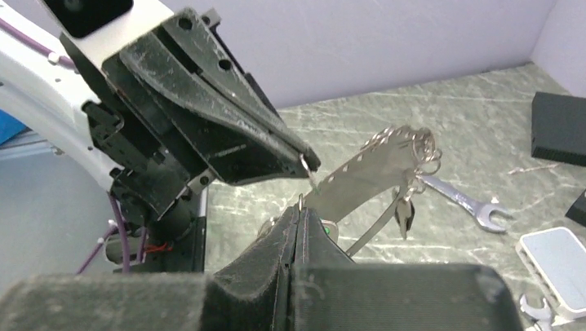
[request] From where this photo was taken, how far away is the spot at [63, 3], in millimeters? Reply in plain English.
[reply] The spot at [63, 3] has a depth from the camera of 193 mm.
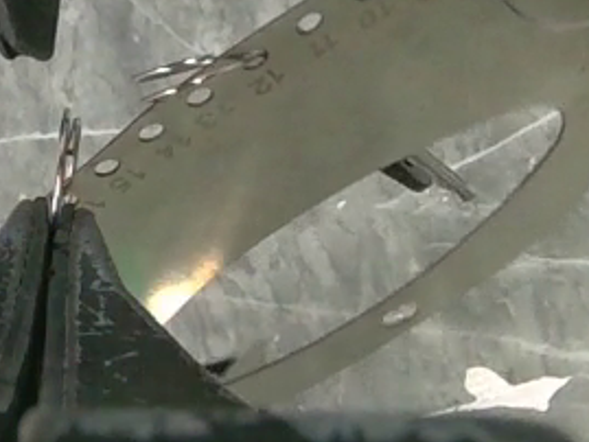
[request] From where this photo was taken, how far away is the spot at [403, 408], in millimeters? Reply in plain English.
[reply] The spot at [403, 408] has a depth from the camera of 352 mm.
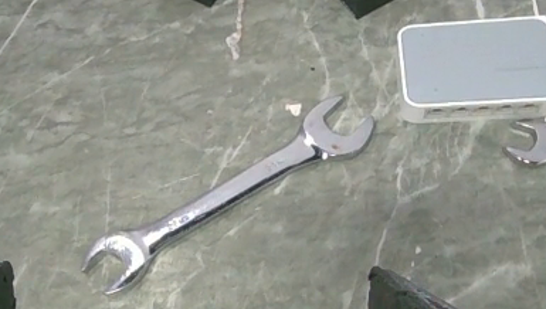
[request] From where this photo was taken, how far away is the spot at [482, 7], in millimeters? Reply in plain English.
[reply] The spot at [482, 7] has a depth from the camera of 490 mm.
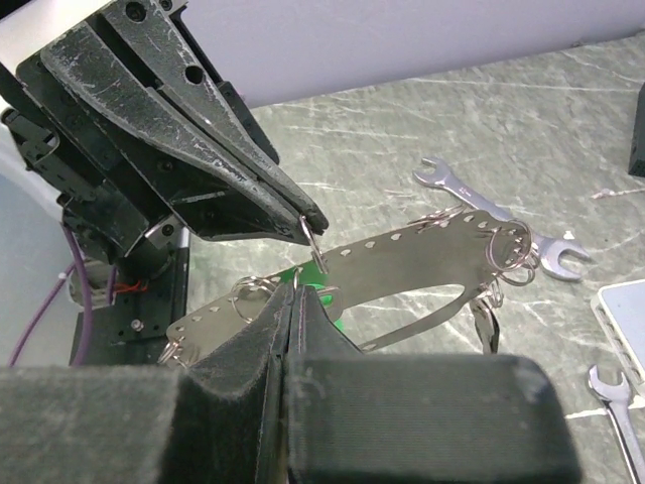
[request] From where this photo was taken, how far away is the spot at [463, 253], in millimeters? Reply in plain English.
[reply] The spot at [463, 253] has a depth from the camera of 192 mm.
